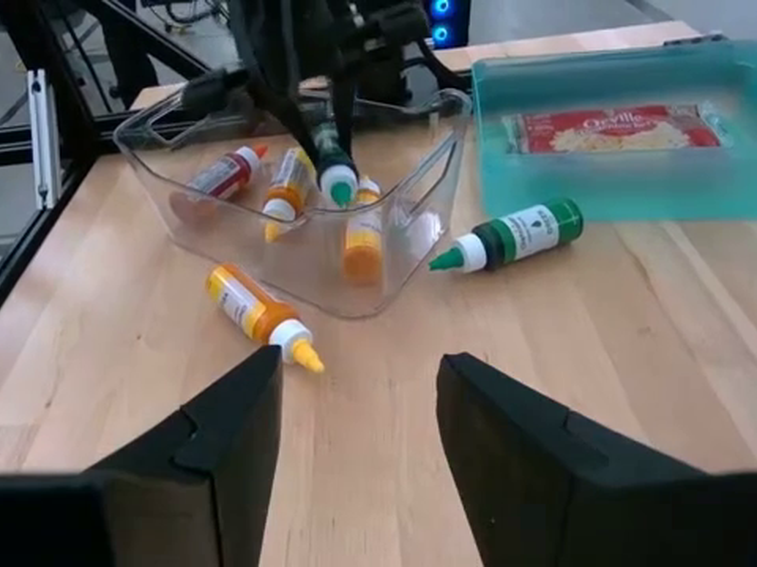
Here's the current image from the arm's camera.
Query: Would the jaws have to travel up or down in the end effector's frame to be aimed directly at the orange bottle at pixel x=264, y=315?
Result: down
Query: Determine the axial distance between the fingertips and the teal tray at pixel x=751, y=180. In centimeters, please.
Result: 27.5 cm
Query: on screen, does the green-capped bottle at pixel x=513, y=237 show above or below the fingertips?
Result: above
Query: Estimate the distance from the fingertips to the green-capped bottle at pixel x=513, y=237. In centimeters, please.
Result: 29.9 cm
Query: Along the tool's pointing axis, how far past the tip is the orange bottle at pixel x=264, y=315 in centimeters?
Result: 21.8 cm
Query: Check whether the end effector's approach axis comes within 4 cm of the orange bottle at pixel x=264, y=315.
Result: no
